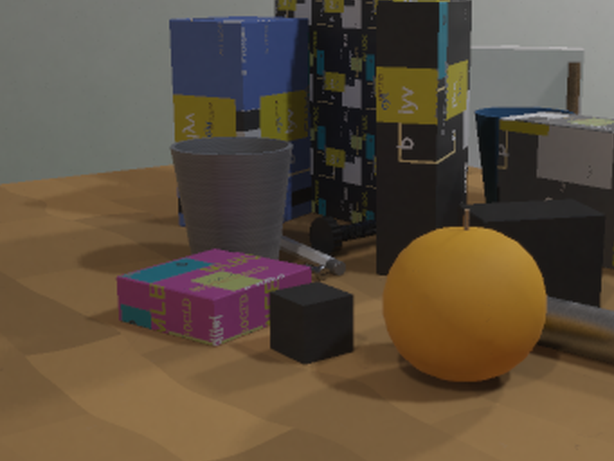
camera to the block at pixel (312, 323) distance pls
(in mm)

Approx. 536mm.

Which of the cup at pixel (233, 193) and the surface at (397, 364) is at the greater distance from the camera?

The cup at pixel (233, 193).

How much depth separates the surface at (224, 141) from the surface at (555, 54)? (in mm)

Approx. 1540mm.

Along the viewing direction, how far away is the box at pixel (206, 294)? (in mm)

Approx. 570mm.

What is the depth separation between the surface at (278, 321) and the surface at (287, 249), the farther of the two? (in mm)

Approx. 199mm.

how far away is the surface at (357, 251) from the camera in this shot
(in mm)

Approx. 762mm.

